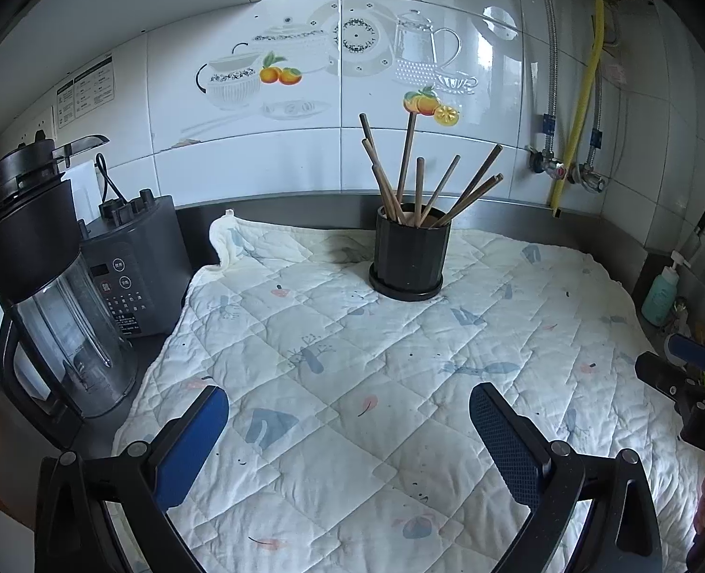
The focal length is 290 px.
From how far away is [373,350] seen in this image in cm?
32.7

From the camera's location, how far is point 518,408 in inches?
9.85

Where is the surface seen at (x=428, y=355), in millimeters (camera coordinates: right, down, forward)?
(87, 79, 319)

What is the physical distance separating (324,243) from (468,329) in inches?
10.57

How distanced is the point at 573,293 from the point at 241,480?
0.579 meters

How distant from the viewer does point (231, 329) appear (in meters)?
0.347

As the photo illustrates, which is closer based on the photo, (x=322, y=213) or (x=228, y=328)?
(x=228, y=328)

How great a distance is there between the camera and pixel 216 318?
0.363m

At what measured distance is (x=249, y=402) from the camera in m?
0.258

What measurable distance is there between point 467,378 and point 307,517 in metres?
0.215

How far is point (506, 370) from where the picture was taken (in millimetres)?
295

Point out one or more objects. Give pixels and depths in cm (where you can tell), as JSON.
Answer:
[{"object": "blender jug", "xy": [49, 280]}, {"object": "black ribbed holder", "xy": [411, 261], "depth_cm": 38.3}, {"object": "quilted white cloth", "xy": [371, 375], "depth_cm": 29.6}]

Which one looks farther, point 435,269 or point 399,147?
point 399,147

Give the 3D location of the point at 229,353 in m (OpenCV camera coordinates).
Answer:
(-0.143, 0.077, 0.311)

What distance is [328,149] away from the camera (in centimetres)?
43.7

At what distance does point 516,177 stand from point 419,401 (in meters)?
0.473

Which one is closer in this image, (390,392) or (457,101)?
(390,392)

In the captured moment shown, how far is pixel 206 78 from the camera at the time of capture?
0.336 m
